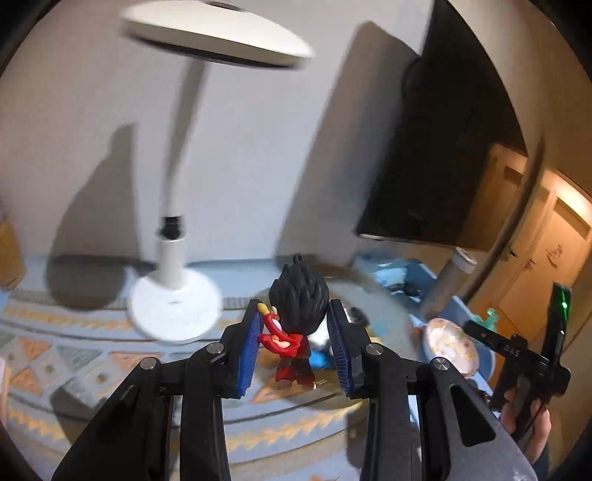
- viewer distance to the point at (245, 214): 40.3cm
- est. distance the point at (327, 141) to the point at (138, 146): 31.6cm
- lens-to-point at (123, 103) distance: 20.8cm
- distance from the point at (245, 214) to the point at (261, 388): 29.0cm
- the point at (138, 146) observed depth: 26.0cm
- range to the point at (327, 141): 37.1cm
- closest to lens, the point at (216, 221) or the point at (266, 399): The point at (266, 399)
